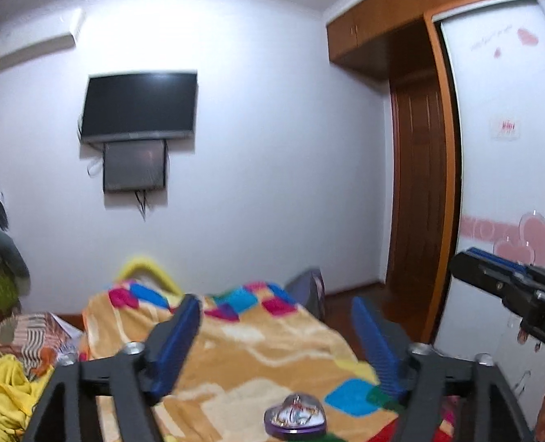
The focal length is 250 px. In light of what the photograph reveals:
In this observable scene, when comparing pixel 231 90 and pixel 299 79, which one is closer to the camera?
pixel 231 90

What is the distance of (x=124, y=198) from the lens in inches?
52.37

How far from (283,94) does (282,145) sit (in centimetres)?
39.4

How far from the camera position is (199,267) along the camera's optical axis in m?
1.576

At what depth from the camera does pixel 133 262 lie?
1.371m

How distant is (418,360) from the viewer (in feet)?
0.243

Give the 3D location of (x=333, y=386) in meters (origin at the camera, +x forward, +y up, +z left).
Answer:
(0.404, -0.322, -0.120)

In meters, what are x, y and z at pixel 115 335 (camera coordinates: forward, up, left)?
(0.558, -0.318, 0.450)

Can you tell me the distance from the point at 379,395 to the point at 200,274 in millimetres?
1401

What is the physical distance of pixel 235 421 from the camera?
1.055 feet

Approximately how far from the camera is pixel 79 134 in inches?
44.94

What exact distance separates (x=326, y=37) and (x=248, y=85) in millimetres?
951

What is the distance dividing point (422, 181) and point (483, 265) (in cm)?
206.0

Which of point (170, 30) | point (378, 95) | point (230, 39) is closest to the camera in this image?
point (170, 30)

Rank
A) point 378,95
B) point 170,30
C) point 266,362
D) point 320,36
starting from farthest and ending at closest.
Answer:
point 378,95 > point 320,36 > point 170,30 > point 266,362

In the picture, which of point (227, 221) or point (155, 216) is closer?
point (155, 216)

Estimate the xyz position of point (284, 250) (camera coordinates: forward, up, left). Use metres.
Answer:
(1.824, -0.216, -0.091)

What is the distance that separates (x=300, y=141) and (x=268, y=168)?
327 mm

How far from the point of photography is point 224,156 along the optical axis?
5.111 ft

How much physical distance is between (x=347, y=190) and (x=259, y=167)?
0.782 meters

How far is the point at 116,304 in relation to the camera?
0.625 meters

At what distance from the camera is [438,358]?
0.237ft

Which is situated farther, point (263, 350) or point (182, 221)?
point (182, 221)
